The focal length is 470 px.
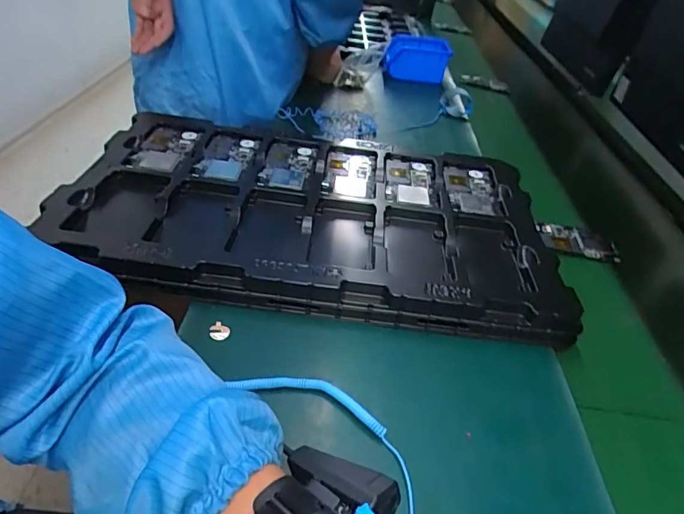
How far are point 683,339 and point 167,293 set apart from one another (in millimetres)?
689

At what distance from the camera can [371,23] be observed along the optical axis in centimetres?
132.9

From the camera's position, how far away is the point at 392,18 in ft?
4.307

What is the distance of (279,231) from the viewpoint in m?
0.525

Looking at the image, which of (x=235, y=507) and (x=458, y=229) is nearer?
(x=235, y=507)

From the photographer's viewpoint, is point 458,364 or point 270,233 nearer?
point 458,364

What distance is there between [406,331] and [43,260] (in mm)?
309

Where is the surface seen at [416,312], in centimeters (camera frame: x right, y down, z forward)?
(7.2, 5.3, 45.5)

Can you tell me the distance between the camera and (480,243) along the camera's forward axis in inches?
21.78

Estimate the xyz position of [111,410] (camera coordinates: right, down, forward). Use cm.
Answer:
(-14.0, 9.3, 28.6)

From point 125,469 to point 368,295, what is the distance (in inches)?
9.96

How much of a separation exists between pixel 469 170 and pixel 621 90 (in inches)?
23.55

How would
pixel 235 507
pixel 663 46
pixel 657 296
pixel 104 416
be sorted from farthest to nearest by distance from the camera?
pixel 663 46
pixel 657 296
pixel 104 416
pixel 235 507

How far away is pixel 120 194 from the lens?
54.1cm

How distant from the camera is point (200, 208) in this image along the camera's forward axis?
0.578m

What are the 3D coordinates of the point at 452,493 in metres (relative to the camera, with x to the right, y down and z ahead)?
(0.084, 0.179, 0.357)

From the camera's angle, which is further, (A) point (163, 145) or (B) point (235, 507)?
(A) point (163, 145)

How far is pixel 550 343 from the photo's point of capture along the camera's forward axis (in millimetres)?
464

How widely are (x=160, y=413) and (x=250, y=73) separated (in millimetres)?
606

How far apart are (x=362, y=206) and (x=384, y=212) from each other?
0.095ft

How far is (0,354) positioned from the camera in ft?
0.857

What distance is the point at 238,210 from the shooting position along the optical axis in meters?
0.530

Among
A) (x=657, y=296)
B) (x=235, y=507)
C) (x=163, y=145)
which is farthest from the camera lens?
(x=657, y=296)
